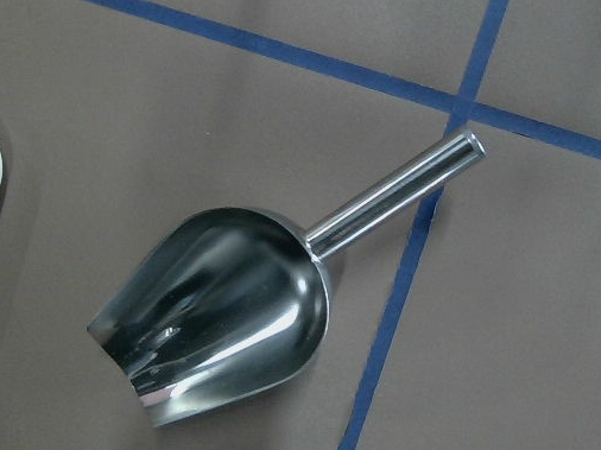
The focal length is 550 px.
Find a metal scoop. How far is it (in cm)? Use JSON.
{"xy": [226, 306], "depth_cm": 29.2}
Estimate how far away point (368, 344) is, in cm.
31.6
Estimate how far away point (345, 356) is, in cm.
31.8
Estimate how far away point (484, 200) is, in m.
0.305
